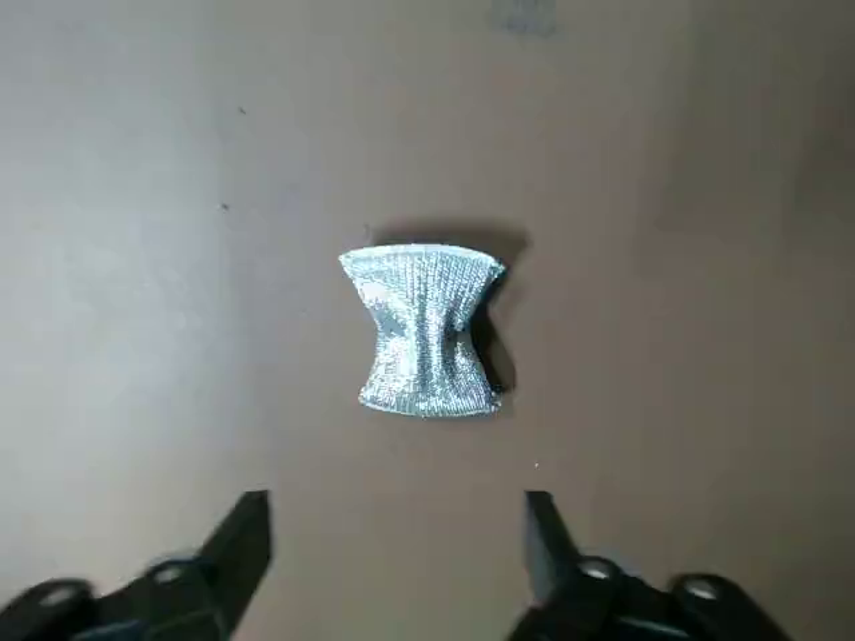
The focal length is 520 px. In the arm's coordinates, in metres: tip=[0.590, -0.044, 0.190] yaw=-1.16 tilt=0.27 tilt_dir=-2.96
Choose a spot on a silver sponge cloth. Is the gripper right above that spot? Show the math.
Silver sponge cloth: at (424, 330)
Spot straight below the gripper: (433, 310)
Gap right in the image ≈ -0.006 m
Gap up in the image ≈ -0.013 m
Image right, in the arm's axes = (cos(yaw), sin(yaw)) = (cos(-1.16), sin(-1.16)) = (0.399, -0.917)
Image up, in the arm's axes = (-sin(yaw), cos(yaw)) = (0.917, 0.399)
Move = gap right × image right + gap up × image up = -0.006 × (0.399, -0.917) + (-0.013) × (0.917, 0.399) = (-0.014, 0.000) m
New position = tip + move = (0.590, -0.044) + (-0.014, 0.000) = (0.576, -0.044) m
Distance to move = √((-0.014)² + 0.000²) = 0.014 m
Lined up (within 0.02 m)? 0.014 < 0.02, so yes
